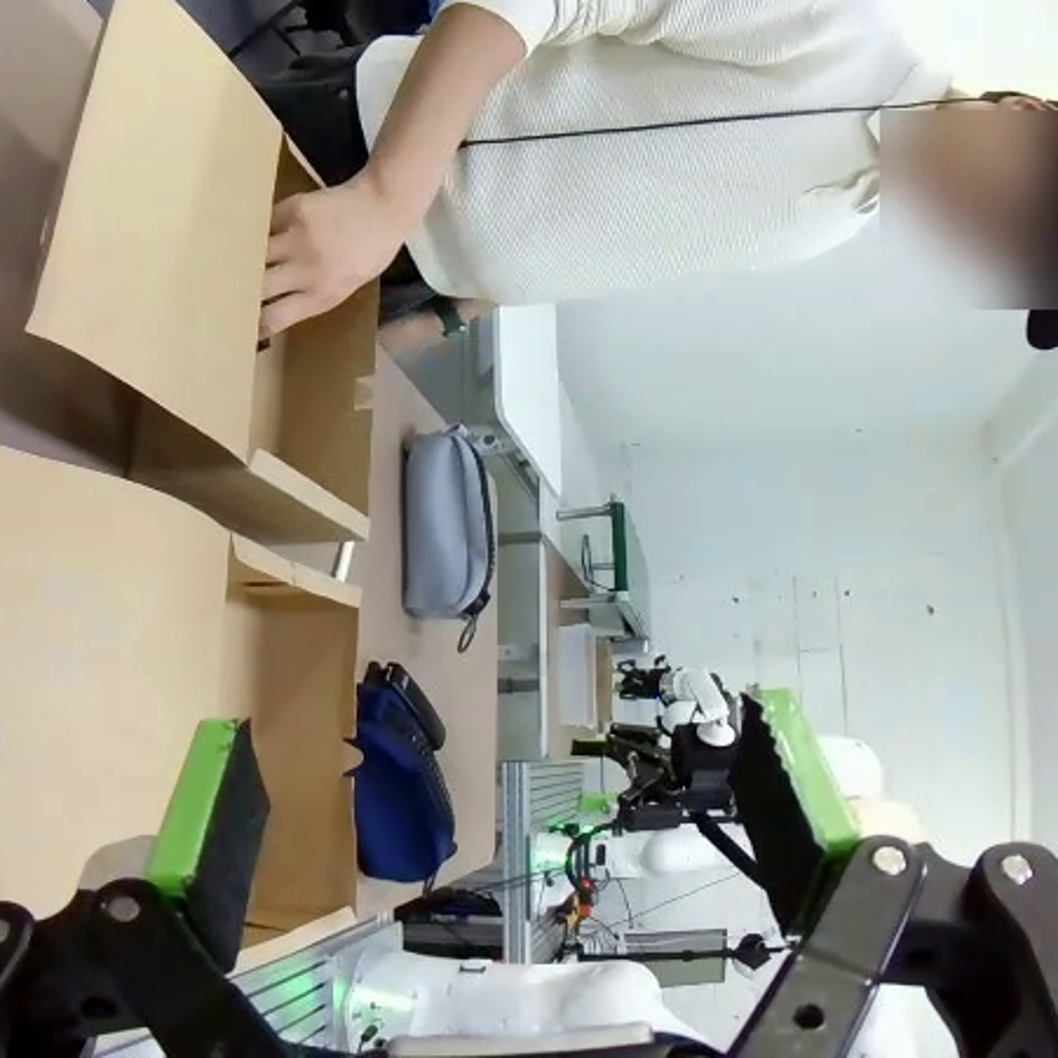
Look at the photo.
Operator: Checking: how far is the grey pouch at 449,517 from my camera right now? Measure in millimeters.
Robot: 951 millimeters
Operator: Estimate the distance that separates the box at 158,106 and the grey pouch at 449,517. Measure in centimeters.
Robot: 63.2 centimeters
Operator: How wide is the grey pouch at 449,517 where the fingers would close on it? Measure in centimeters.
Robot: 10.1 centimeters
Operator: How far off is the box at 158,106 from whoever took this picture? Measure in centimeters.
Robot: 37.1 centimeters
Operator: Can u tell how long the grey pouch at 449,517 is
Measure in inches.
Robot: 8.5 inches
